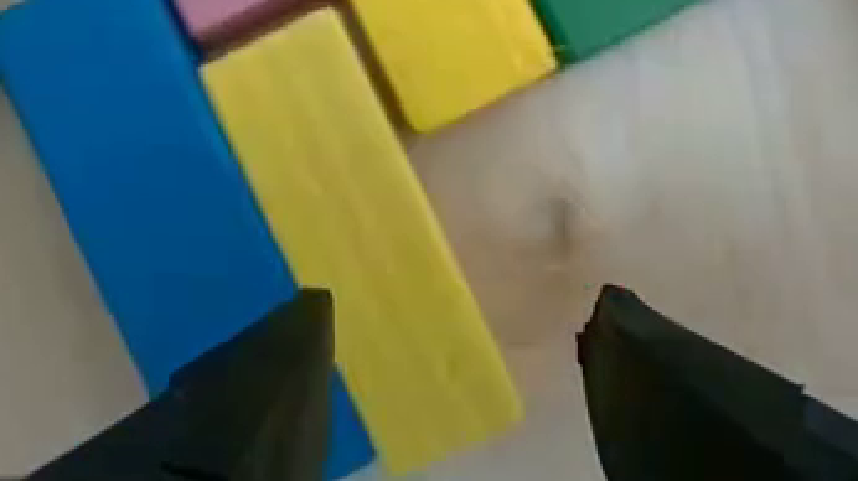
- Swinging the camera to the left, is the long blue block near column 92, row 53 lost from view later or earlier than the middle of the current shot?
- later
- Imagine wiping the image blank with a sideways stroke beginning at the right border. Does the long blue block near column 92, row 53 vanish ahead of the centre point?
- no
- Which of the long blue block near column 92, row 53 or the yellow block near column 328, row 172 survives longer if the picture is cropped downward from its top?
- the yellow block
